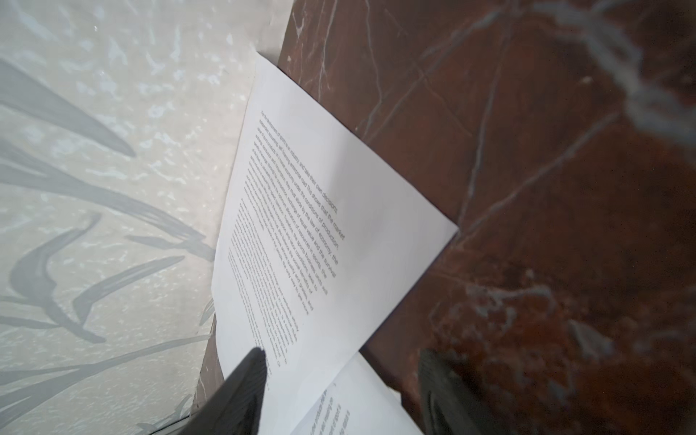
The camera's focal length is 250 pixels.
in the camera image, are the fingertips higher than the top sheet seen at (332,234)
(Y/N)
N
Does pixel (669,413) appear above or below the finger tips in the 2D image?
below
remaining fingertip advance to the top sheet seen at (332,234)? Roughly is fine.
0.06m
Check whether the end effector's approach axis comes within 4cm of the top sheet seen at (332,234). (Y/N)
Y
